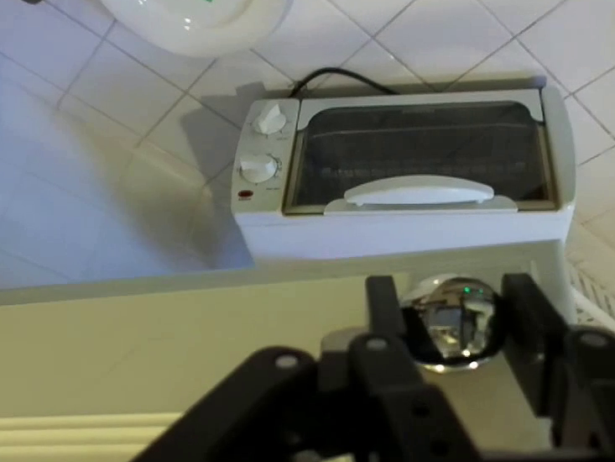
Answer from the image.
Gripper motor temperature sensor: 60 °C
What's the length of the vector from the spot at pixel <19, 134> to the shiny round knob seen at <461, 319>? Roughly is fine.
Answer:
77 cm
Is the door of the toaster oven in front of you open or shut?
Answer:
Shut
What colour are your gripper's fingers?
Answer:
Black
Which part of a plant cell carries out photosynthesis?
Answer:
The chloroplast
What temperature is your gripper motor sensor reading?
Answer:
My gripper motor temperature sensor reads 60 °C.
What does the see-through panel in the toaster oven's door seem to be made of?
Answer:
Dark glass
